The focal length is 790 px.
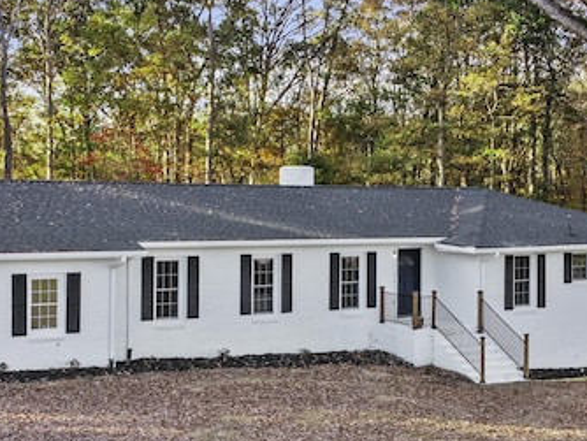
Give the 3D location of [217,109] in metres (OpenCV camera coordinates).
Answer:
(-2.85, -4.08, 29.54)

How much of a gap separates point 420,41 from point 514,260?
13.1 m

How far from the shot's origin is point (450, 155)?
31.8 m

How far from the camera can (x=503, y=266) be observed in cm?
1892

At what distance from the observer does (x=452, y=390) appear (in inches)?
606

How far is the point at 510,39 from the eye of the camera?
30.1 metres

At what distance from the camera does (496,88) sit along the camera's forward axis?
3089 cm

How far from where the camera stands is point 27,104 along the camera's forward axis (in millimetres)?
30330

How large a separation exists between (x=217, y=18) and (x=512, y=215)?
1346 cm

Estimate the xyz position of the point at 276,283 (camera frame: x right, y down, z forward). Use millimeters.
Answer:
(-387, 1426, 17920)

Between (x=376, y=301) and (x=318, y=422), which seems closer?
(x=318, y=422)

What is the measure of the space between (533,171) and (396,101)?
20.1 ft

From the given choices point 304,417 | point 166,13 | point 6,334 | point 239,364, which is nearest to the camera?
point 304,417

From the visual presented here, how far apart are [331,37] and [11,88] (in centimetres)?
1235

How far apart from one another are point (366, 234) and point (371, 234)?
13 cm

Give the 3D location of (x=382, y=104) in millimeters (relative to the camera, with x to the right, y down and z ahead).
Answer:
(3674, -4880, 34805)

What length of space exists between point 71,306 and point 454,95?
19.1 metres

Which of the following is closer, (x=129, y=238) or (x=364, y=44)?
(x=129, y=238)

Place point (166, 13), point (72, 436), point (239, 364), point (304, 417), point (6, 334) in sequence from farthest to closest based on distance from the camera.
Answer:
point (166, 13)
point (239, 364)
point (6, 334)
point (304, 417)
point (72, 436)

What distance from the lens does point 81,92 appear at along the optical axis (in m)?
29.2

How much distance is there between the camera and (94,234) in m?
15.8

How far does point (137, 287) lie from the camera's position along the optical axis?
1623cm

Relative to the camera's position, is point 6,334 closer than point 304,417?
No
